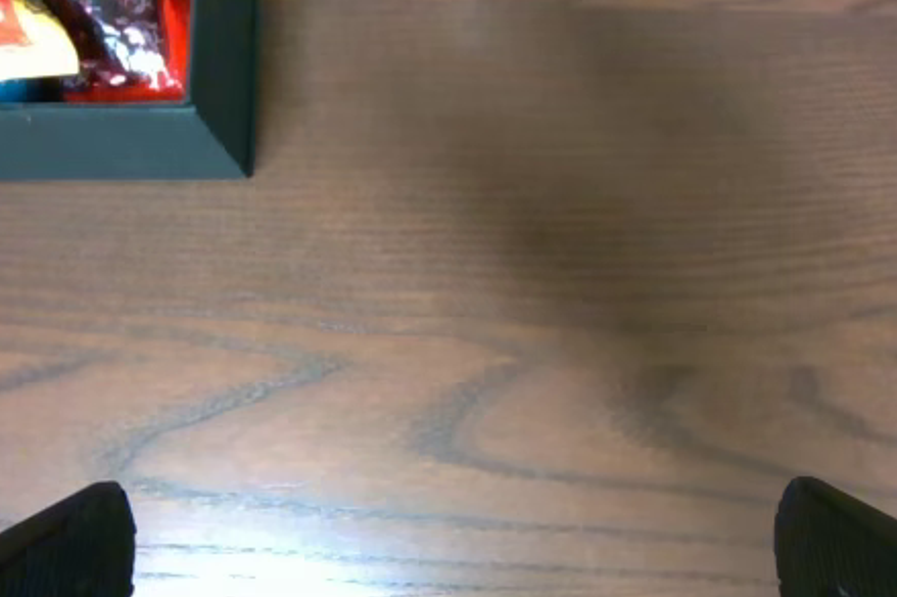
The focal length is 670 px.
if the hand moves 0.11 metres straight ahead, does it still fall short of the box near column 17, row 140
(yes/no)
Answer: yes
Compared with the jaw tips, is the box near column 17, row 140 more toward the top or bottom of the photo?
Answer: top
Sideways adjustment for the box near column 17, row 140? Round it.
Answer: left 0.17 metres
